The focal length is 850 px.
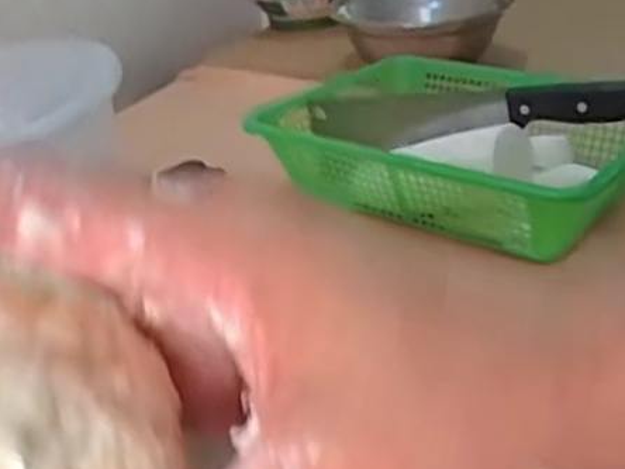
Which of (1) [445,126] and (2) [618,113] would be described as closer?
(2) [618,113]

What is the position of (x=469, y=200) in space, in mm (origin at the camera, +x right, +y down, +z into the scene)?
(108, -23, 581)

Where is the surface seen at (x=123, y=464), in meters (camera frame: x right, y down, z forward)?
(-0.029, 0.035, 0.132)

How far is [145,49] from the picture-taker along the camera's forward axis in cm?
144.0

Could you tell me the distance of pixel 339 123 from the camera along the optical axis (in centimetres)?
71.6

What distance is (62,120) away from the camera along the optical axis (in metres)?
0.694

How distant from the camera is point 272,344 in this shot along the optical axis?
0.455 ft

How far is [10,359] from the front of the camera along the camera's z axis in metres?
0.129

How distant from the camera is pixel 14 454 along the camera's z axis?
116 mm

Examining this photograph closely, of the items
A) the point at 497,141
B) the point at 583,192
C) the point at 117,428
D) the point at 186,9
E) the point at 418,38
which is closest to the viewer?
the point at 117,428

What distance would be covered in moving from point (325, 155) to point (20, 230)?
1.752ft

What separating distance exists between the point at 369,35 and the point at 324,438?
2.652ft

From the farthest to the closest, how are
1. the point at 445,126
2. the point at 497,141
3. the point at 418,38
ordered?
the point at 418,38
the point at 445,126
the point at 497,141

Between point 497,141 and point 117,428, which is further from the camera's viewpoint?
point 497,141

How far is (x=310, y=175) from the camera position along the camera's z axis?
2.302ft

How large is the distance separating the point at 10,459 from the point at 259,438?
0.038m

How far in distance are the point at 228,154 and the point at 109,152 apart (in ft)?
1.154

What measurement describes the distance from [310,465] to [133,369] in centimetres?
3.7

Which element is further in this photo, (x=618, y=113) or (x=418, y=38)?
(x=418, y=38)

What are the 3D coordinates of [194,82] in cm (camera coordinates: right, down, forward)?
(-13.2, -17.1, 95.9)

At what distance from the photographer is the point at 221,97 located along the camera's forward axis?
968 millimetres

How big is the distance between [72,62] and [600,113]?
0.393 metres

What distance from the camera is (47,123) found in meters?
0.701
